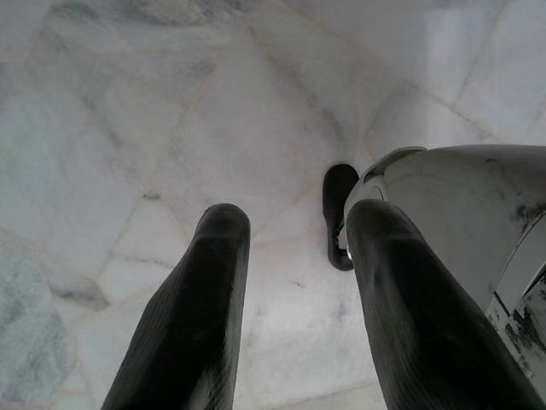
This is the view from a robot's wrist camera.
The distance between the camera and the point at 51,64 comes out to 62 cm.
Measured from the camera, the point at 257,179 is 63 cm away.
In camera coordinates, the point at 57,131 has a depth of 63 cm.
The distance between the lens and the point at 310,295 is 64 cm.
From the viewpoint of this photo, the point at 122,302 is 66 cm away.
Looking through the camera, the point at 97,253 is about 65 cm away.
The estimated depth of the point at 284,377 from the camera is 66 cm.
